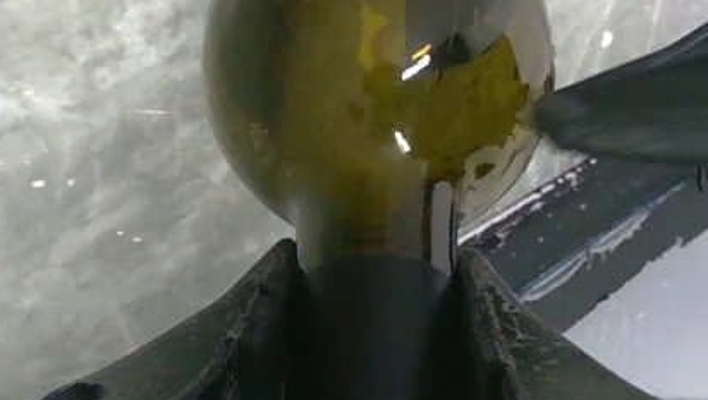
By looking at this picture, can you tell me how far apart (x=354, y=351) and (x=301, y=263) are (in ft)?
0.07

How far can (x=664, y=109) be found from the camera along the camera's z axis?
0.11 metres

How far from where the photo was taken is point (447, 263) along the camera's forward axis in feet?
0.41

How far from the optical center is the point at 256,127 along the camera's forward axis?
13.5cm

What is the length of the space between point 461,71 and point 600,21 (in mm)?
337

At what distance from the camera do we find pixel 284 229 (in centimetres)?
34.3

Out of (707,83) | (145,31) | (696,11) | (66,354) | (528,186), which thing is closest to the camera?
(707,83)

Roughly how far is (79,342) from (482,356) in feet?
0.80

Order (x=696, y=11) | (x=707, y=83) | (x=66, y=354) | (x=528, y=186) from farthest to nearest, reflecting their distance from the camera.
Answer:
(x=696, y=11) > (x=528, y=186) > (x=66, y=354) > (x=707, y=83)

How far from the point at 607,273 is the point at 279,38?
1.415 feet

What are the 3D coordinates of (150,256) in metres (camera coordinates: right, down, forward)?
(-0.081, 0.023, 0.308)

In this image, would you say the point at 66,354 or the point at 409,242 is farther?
the point at 66,354

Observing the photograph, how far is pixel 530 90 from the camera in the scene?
0.14 metres

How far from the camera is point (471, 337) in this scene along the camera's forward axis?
0.10 meters

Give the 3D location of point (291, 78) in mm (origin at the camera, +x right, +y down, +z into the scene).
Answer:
(-11, -21, 130)

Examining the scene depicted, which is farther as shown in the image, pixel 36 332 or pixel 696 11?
pixel 696 11

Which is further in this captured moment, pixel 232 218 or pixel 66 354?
pixel 232 218

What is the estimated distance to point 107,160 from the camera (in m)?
0.28

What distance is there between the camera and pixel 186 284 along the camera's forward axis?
32.2cm

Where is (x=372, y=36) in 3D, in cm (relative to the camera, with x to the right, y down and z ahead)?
(0.3, -2.8, 12.6)

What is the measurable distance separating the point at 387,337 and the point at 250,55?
0.06 m

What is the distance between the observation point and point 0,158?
0.26 meters

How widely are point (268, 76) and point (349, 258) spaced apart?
0.118 ft
